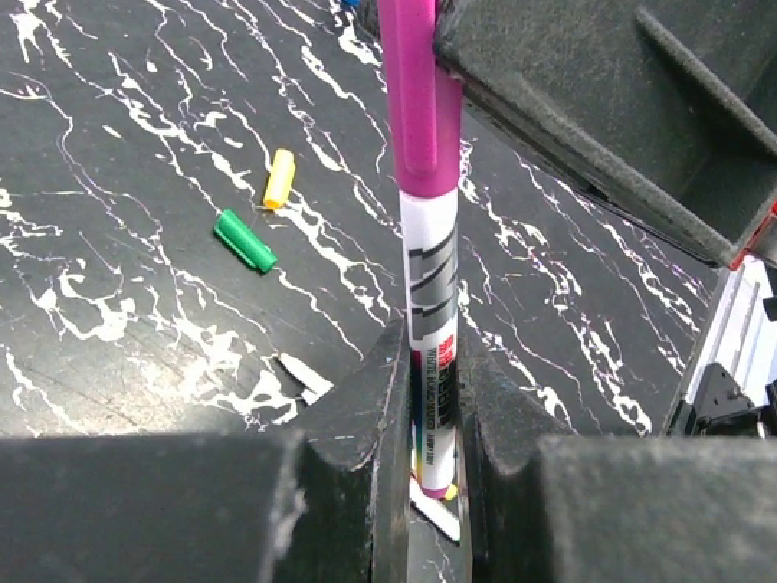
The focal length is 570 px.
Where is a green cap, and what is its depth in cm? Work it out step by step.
Pixel: (229, 229)
Edge pixels: (218, 217), (269, 268)
Apparent size = √((269 − 218)² + (268 − 217)²) = 72 px
Actual size ≈ 4.1 cm
Depth = focal length × actual size / apparent size = 570 × 4.1 / 72 = 32.5 cm
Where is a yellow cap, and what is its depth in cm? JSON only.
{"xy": [284, 163], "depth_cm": 36.3}
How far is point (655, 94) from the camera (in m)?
0.097
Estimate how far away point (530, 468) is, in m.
0.040
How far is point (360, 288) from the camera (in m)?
0.366
